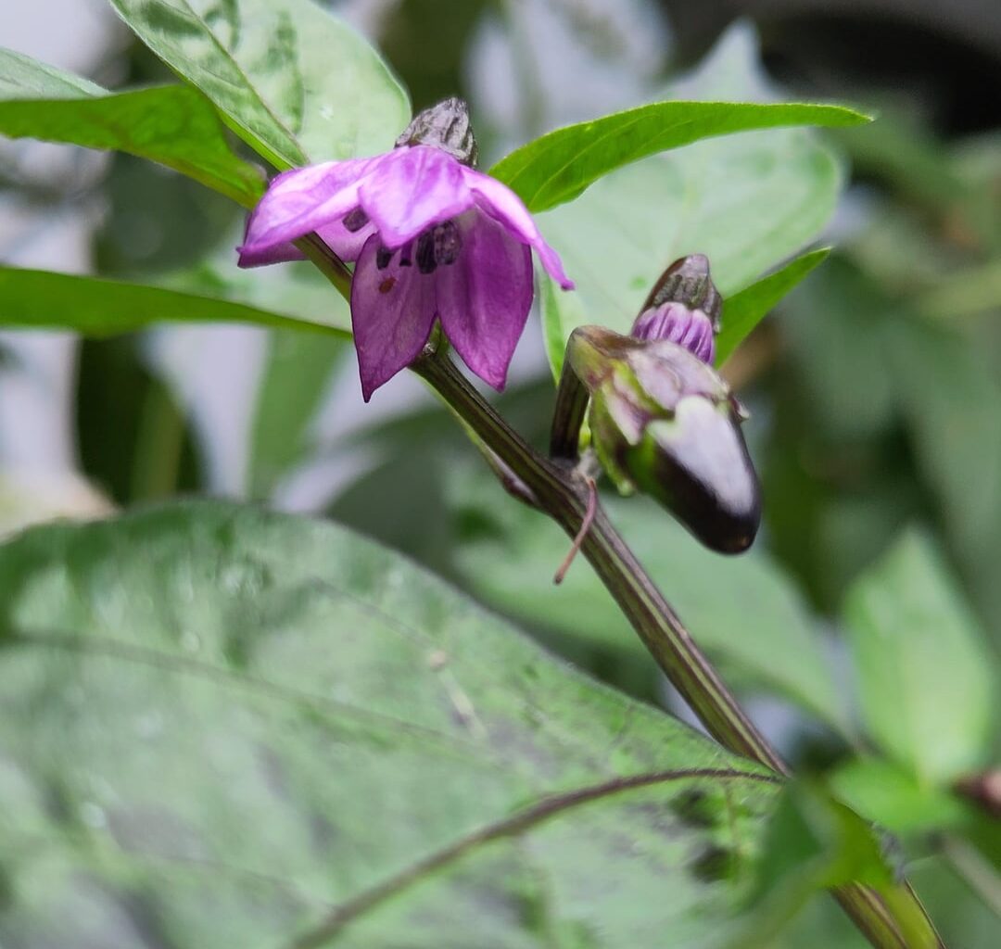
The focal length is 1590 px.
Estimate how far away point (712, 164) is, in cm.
11.6
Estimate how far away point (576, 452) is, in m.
0.087
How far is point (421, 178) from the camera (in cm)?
8.3
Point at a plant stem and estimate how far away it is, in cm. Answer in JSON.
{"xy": [609, 567], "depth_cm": 8.3}
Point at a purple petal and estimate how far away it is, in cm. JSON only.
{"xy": [485, 296], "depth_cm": 9.2}
